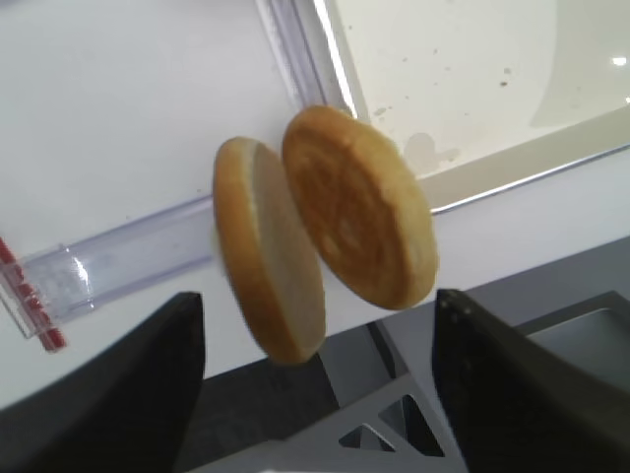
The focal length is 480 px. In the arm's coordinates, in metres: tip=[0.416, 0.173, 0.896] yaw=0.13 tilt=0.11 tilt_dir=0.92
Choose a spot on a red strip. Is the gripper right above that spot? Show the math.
Red strip: pixel (53, 340)
Spot straight below the gripper: (299, 219)
Gap right in the image: about -0.129 m
Gap up in the image: about -0.077 m
Image right, in the arm's axes = (cos(yaw), sin(yaw)) = (cos(0.13), sin(0.13)) = (0.992, 0.130)
Image up, in the arm's axes = (-sin(yaw), cos(yaw)) = (-0.130, 0.992)
Move = gap right * image right + gap up * image up = -0.129 * (0.992, 0.130) + (-0.077) * (-0.130, 0.992) = (-0.118, -0.093) m
Goal = tip + move = (0.416, 0.173) + (-0.118, -0.093) = (0.298, 0.080) m
Distance to move = sqrt((-0.118)^2 + (-0.093)^2) = 0.150 m
Lined up (within 0.02 m)? 0.150 >= 0.02, so no
